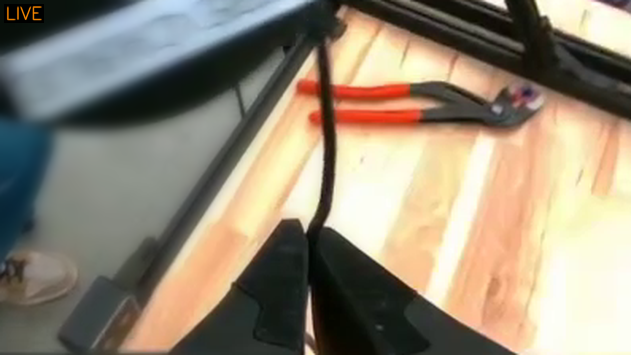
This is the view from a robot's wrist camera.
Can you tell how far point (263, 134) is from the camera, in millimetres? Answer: 464 millimetres
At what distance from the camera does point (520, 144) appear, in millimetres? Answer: 514 millimetres
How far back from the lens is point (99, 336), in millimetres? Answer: 300 millimetres
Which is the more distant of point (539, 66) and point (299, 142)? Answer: point (539, 66)
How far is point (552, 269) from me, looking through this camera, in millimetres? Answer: 448 millimetres
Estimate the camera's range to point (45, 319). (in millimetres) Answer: 996 millimetres
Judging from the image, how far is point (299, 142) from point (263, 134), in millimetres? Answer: 34 millimetres
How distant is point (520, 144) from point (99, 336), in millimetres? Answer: 409 millimetres
